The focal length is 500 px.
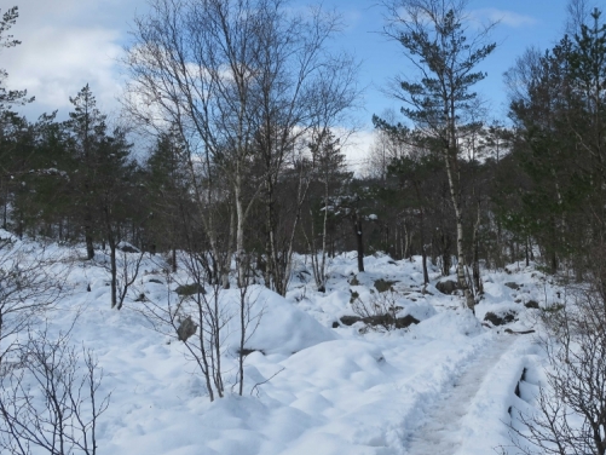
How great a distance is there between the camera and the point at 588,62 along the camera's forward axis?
14885 mm

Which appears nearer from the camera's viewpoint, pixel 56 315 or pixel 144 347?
pixel 144 347

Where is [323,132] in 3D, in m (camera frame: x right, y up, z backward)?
(0.71, 3.21, -16.82)

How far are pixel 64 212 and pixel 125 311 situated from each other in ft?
37.4

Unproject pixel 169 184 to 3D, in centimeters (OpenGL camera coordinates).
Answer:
(-547, 183, -2157)

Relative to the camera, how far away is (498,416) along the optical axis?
7313 millimetres

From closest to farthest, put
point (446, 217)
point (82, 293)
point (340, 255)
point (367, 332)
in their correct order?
point (367, 332) → point (82, 293) → point (446, 217) → point (340, 255)

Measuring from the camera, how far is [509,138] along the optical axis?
2041 cm

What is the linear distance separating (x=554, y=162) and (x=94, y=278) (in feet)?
60.8

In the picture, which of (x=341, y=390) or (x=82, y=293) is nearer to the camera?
(x=341, y=390)

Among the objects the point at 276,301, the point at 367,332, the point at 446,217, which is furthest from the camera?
the point at 446,217

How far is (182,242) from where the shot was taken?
318 inches

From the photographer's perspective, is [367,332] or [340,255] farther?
[340,255]

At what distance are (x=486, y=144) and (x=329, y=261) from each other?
1330cm

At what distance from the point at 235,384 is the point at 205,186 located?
403 inches

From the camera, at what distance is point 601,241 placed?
930 cm

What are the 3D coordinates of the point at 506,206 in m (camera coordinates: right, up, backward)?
(8.38, 0.87, -20.09)

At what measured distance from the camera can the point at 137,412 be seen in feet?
23.8

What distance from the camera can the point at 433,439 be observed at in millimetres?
6951

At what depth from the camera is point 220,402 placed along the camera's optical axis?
23.8 feet

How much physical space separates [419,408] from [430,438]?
3.63 feet

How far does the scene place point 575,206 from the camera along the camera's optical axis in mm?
14117

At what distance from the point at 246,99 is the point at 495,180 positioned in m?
13.0
